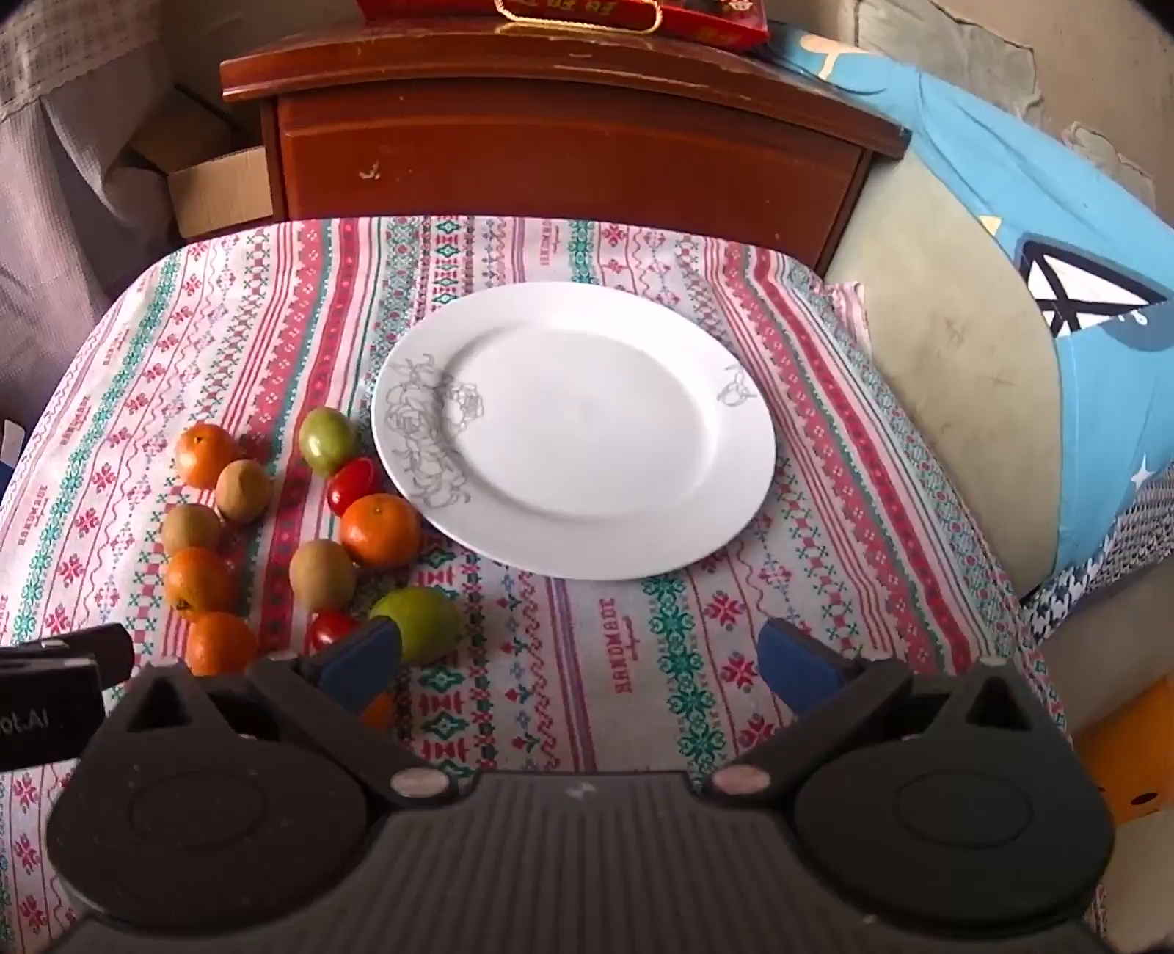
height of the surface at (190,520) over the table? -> 22 millimeters
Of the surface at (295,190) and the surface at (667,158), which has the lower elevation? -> the surface at (295,190)
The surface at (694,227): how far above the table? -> 29 millimeters
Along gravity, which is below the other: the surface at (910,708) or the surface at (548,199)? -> the surface at (548,199)
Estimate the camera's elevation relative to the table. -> 203 millimeters
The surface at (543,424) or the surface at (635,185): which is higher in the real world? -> the surface at (635,185)
